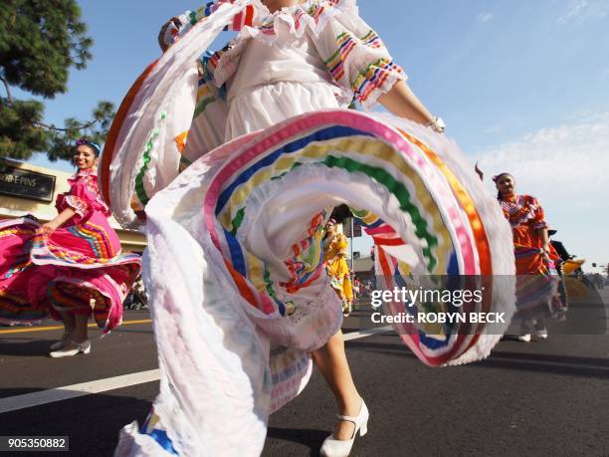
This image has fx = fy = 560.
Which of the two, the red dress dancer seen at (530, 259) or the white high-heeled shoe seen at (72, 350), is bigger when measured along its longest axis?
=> the red dress dancer
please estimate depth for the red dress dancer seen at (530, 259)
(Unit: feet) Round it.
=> 15 feet
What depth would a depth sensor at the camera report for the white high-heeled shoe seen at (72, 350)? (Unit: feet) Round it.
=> 12 feet
